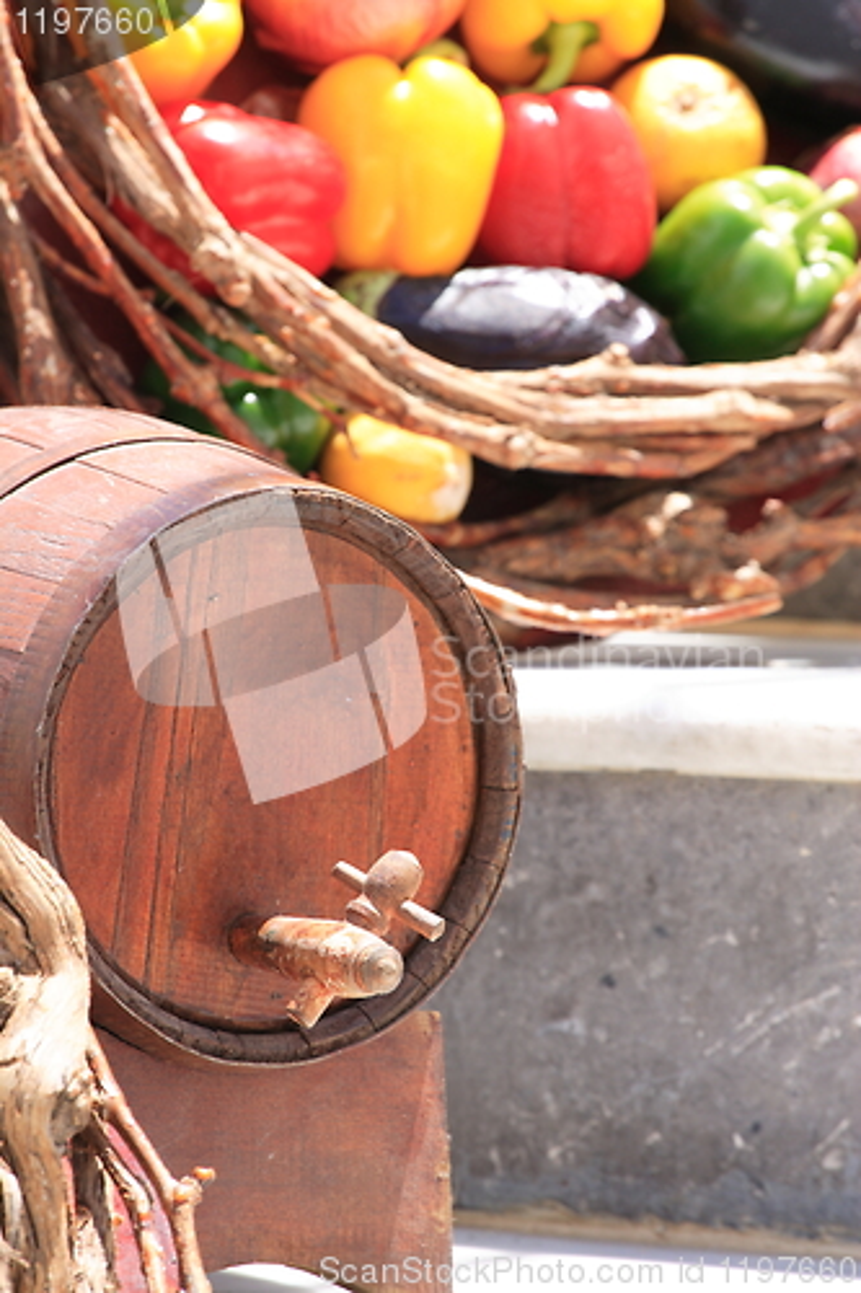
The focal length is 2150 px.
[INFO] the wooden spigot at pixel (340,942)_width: 4.4cm
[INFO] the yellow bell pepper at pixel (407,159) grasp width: 7.6cm
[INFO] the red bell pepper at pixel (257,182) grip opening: 8.6cm
